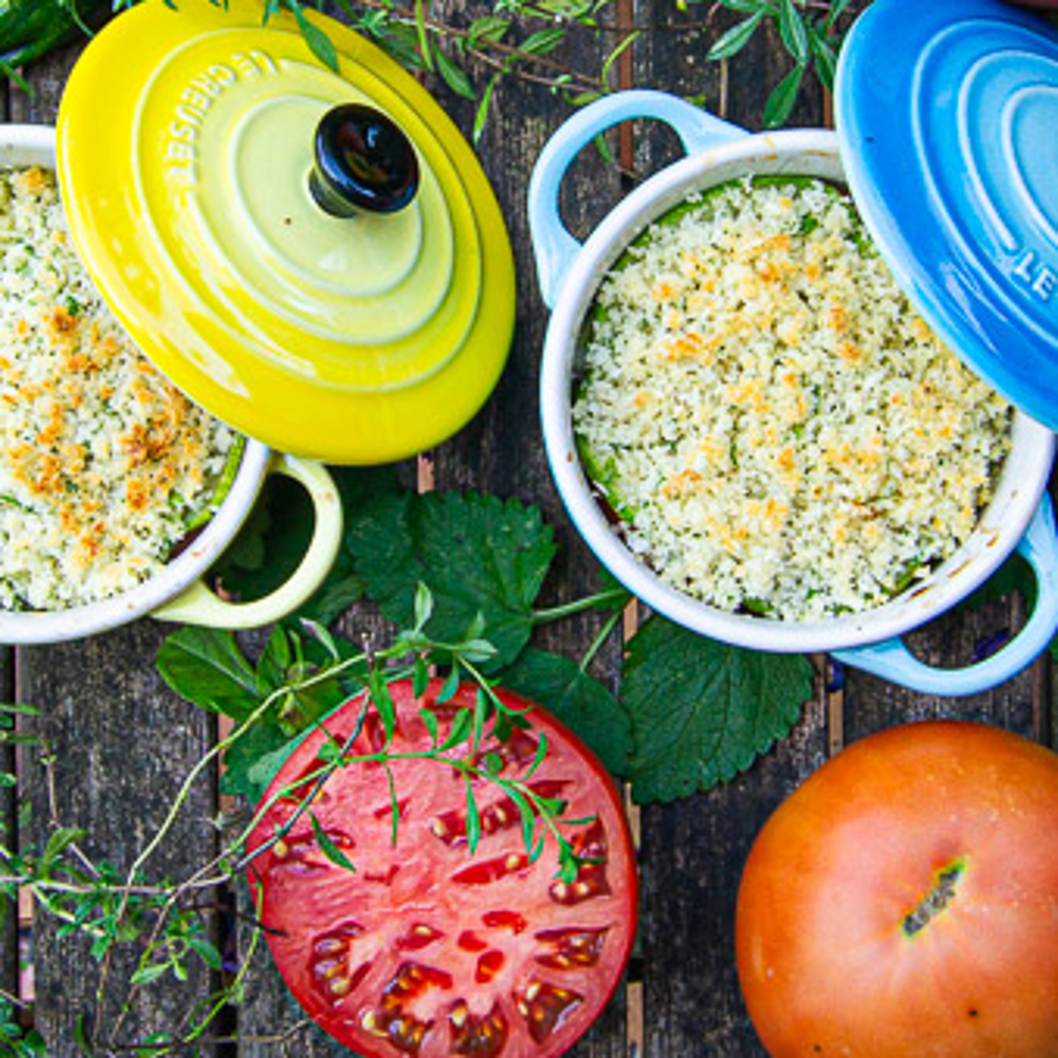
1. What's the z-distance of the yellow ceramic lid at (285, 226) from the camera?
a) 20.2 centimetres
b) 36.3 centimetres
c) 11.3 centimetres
b
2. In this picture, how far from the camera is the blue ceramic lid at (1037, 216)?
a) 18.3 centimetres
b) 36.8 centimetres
b
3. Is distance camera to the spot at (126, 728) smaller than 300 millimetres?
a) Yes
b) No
b
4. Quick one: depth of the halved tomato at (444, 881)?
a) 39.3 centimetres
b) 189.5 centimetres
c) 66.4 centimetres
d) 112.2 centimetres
a
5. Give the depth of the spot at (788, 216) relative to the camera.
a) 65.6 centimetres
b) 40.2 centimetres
b
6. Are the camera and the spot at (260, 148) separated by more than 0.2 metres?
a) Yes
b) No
a
